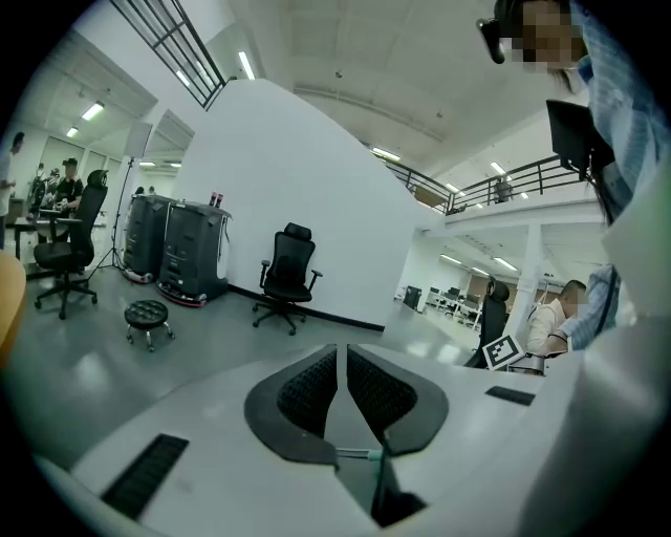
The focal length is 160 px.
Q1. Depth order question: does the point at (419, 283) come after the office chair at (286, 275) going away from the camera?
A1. yep

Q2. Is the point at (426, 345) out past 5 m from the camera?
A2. nope

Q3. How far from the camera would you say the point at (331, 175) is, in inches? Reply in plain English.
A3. From where the picture was taken, the point at (331, 175) is about 76.0 in away.

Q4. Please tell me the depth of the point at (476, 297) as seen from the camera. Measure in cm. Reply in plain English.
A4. The point at (476, 297) appears at a camera distance of 472.8 cm.

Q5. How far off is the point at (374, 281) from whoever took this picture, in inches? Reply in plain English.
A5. From the viewpoint of this photo, the point at (374, 281) is 86.0 in away.

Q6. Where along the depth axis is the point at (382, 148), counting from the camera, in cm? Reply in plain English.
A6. From the lens, the point at (382, 148) is about 578.9 cm away.

